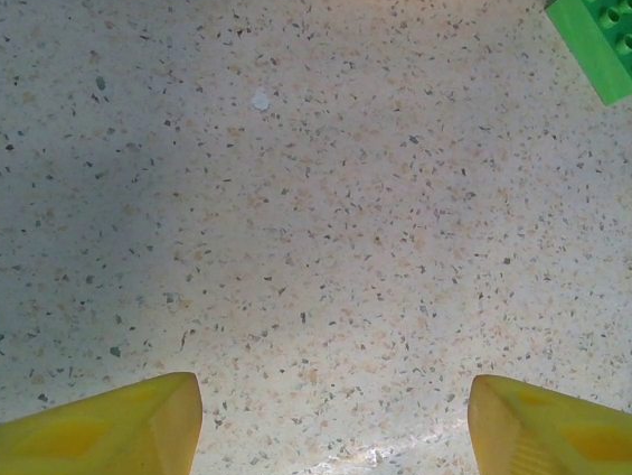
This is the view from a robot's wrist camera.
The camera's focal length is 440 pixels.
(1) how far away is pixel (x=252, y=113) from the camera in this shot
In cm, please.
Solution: Approximately 18.8 cm
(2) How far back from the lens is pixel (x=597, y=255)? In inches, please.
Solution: Approximately 8.8 in
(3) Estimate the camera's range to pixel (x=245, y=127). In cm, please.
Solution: Approximately 18.7 cm
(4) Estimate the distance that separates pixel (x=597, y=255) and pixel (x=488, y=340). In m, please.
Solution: Approximately 0.080 m
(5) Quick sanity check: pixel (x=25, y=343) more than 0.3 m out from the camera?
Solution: Nope
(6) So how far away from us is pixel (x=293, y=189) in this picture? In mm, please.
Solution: Approximately 189 mm
